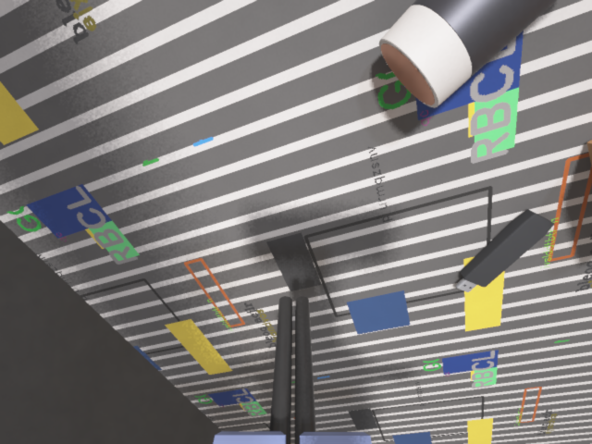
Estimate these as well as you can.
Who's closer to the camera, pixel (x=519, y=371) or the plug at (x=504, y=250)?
the plug at (x=504, y=250)

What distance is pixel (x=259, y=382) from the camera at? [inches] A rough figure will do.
~8 in

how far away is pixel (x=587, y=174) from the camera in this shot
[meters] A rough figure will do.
~0.10 m

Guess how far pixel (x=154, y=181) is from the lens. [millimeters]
~112 mm

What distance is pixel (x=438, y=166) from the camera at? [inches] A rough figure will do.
~4 in

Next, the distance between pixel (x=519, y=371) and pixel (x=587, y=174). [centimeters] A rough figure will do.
~14 cm

